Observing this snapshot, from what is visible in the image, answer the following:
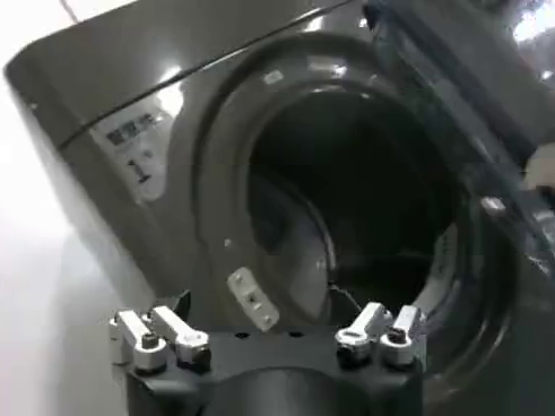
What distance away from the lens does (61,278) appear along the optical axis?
0.977 m

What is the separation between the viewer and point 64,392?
0.908 m

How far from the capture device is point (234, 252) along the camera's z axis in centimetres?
47.7

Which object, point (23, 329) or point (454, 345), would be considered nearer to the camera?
point (454, 345)

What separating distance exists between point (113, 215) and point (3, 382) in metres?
0.774

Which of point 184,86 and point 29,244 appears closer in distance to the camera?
point 184,86

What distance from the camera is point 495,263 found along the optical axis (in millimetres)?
649

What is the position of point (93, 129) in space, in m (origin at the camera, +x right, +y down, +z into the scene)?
(-0.226, -0.097, 0.438)

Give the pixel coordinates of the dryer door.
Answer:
(484,147)

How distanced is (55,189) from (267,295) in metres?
0.852

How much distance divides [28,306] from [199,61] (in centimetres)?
83.2

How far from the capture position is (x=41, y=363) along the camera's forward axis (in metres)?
0.906

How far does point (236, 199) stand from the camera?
19.67 inches

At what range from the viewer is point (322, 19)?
616mm

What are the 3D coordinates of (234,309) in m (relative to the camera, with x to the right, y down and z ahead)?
(-0.054, 0.124, 0.455)

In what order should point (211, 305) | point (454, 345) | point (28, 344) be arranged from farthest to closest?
1. point (28, 344)
2. point (454, 345)
3. point (211, 305)

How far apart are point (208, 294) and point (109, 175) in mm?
188

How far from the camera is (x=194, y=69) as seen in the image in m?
0.513
